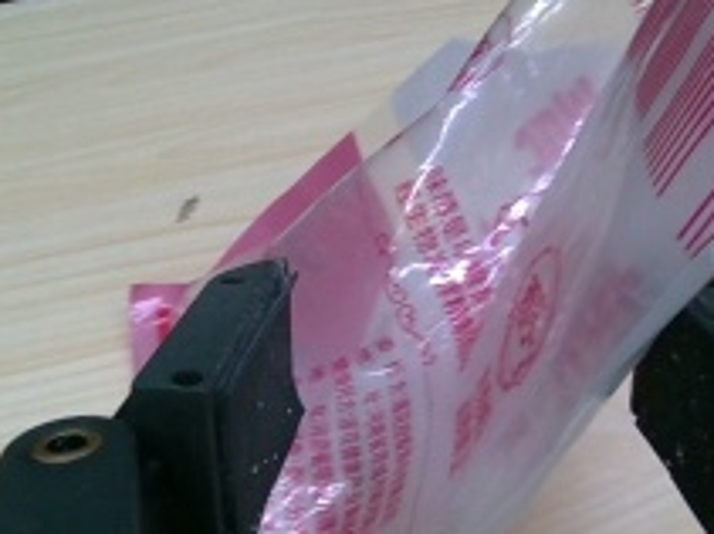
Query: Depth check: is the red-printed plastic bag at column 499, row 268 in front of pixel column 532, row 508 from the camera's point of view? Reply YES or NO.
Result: YES
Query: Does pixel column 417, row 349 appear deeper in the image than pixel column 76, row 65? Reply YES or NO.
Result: NO
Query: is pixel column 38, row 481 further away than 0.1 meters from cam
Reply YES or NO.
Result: NO
